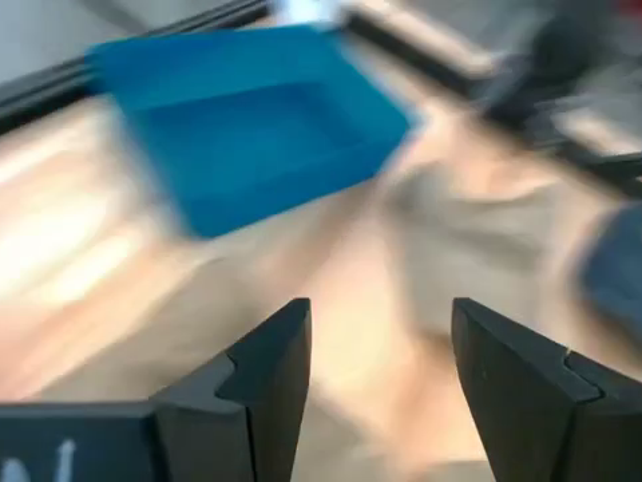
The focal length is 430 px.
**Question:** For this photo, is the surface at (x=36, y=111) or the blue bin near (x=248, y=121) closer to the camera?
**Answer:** the surface at (x=36, y=111)

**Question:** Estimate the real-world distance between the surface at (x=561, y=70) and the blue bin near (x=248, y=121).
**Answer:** about 39 cm

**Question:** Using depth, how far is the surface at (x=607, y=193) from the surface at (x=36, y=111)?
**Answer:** about 67 cm

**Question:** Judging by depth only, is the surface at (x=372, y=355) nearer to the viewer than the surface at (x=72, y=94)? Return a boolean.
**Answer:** true

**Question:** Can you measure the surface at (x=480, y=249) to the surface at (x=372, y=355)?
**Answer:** about 18 cm

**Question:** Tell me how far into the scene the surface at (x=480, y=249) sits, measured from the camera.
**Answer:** about 44 cm

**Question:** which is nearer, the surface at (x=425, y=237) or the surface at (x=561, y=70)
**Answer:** the surface at (x=425, y=237)

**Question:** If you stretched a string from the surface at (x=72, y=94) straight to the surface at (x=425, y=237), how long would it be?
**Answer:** about 36 cm

